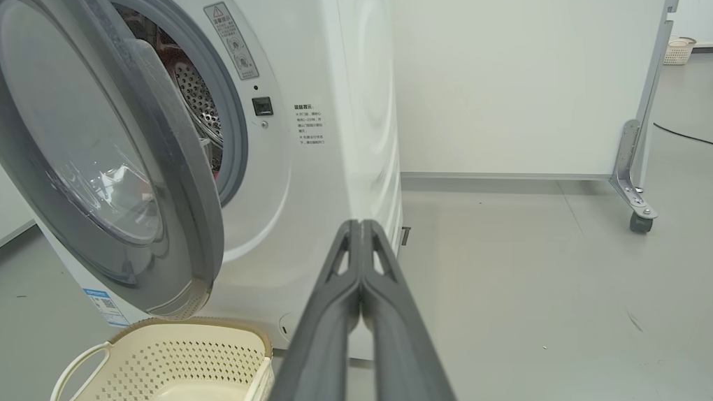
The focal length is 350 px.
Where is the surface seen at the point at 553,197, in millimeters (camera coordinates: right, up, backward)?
(588, 9, -1043)

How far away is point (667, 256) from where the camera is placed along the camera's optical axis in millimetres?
765

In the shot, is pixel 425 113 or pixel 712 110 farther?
pixel 712 110

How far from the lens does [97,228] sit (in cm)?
50.2

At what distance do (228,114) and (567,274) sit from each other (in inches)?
29.76

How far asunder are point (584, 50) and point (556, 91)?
9.9 centimetres

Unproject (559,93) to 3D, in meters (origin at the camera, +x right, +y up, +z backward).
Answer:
(0.497, 0.263, -0.872)

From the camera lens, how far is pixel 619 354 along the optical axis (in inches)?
22.55

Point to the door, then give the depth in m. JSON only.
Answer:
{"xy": [110, 178], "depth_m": 0.536}

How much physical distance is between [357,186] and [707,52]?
3.114 metres

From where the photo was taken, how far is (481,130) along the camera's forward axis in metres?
0.960

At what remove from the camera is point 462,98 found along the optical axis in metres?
0.927

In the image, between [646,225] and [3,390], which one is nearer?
[3,390]

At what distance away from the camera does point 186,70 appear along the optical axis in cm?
42.8

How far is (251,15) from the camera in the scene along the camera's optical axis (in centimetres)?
34.7

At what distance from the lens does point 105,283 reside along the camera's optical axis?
491 mm

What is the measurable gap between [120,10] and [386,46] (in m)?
0.432

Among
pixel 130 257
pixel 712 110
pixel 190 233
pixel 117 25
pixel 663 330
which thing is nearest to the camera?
pixel 117 25
